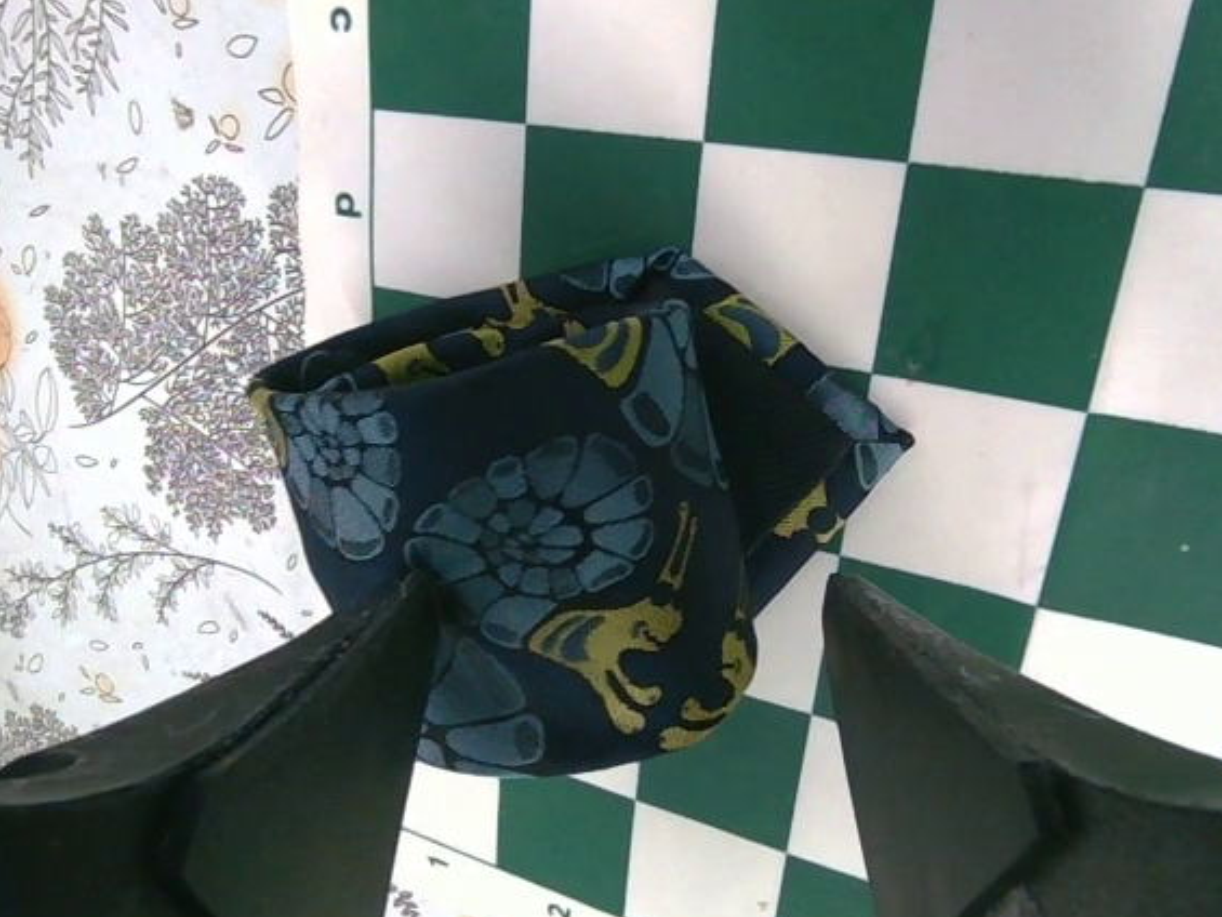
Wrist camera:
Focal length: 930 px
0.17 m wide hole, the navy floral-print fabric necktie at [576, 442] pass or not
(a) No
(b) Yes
(b) Yes

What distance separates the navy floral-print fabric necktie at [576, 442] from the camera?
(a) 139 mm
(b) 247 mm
(a) 139 mm

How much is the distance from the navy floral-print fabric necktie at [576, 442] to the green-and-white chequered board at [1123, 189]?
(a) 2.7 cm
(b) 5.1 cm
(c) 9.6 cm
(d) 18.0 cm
(c) 9.6 cm

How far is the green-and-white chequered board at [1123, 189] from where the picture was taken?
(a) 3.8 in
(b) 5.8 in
(b) 5.8 in

